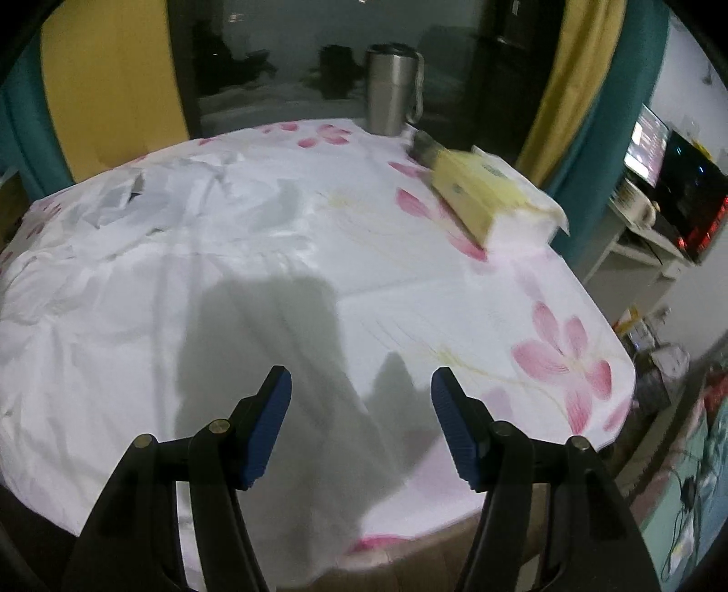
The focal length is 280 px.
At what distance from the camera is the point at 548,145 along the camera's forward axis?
0.502 m

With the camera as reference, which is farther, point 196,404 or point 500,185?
point 500,185

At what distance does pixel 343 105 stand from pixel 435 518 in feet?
2.728

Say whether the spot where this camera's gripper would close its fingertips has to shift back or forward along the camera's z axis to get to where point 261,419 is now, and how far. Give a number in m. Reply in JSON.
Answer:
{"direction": "back", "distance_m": 0.047}

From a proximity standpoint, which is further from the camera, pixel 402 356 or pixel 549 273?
pixel 549 273

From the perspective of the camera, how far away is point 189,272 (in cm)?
19.8

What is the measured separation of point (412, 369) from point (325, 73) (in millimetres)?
753

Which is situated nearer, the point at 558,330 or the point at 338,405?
the point at 338,405

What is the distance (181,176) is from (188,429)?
252mm

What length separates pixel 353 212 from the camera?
0.252m

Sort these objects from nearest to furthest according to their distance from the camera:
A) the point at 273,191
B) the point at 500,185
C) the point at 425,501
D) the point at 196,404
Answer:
1. the point at 425,501
2. the point at 196,404
3. the point at 500,185
4. the point at 273,191

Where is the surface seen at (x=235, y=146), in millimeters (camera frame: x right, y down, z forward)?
(-201, -251, 365)

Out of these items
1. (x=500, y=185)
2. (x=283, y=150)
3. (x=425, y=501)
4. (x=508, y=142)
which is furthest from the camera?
(x=508, y=142)

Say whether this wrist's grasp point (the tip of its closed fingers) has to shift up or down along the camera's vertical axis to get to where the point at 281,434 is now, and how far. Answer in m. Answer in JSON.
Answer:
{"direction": "down", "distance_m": 0.032}

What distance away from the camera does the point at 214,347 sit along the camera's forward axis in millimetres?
159

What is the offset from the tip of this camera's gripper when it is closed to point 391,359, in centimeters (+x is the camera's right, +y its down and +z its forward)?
(1.6, -0.3, 3.2)

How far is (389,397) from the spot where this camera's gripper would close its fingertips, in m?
0.027

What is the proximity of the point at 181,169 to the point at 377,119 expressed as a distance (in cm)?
30.7

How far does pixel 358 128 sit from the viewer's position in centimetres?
41.8

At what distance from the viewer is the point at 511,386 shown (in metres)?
0.151

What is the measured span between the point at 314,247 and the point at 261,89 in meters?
0.602

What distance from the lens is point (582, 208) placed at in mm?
526

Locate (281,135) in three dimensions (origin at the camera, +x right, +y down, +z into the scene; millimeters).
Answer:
(-132, -276, 389)

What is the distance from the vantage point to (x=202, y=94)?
0.428m

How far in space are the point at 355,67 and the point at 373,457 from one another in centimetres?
82.1

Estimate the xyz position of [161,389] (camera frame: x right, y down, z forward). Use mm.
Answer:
(-127, 55, 138)

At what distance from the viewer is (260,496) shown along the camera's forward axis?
10.9 centimetres
